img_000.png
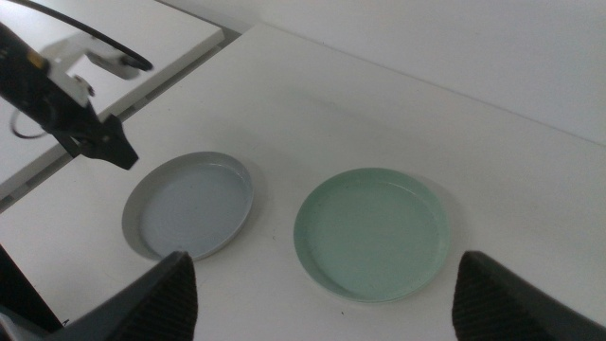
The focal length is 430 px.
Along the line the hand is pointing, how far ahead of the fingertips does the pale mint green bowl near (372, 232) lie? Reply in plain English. The pale mint green bowl near (372, 232) lies ahead of the gripper tips, along the gripper axis, by 0.368 m.
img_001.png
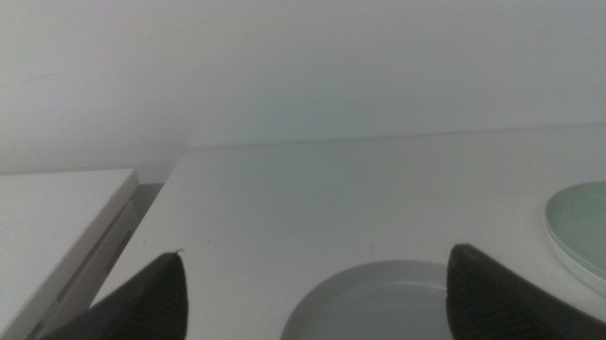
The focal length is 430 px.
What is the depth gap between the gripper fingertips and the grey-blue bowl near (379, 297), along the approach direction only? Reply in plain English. The forward offset of the grey-blue bowl near (379, 297) from the gripper's fingertips along the tool axis is 0.188 m.
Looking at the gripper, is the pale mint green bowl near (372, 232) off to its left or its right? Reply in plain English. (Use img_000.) With respect to the fingers, the pale mint green bowl near (372, 232) is located on the right.
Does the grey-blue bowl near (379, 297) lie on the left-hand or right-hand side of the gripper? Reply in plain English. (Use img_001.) The side of the gripper that the grey-blue bowl near (379, 297) is on is the right.
